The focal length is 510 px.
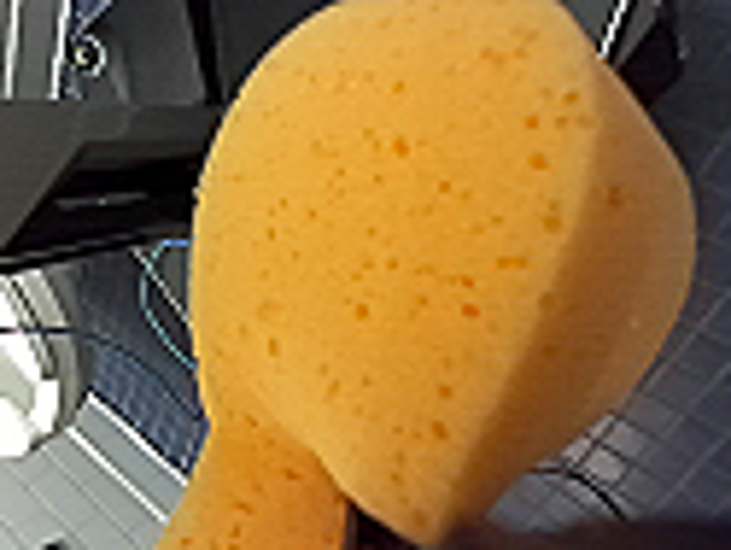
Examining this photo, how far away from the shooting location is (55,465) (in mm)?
1105

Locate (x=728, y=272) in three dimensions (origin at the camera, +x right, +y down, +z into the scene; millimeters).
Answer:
(430, -3, 661)

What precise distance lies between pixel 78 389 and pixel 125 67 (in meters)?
0.447

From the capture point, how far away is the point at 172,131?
12.92 inches

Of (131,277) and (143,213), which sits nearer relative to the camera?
(143,213)

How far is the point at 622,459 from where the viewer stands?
0.768 metres

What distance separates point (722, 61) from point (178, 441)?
120.1 cm

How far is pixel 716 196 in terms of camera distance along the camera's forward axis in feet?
2.115

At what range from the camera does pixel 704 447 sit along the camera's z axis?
0.722m

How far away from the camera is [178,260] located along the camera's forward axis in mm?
629

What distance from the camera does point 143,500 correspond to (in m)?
1.119

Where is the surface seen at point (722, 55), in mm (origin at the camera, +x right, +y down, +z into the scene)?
(388, -241, 607)

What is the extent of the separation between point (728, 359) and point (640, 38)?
0.475 metres

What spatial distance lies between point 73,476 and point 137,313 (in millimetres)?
405

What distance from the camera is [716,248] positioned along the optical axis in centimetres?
65.9

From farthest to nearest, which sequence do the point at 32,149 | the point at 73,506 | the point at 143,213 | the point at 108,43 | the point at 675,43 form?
the point at 73,506 > the point at 108,43 > the point at 675,43 > the point at 143,213 > the point at 32,149

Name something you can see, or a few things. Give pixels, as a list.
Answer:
- orange sponge (429, 266)

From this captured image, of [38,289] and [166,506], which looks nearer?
[38,289]
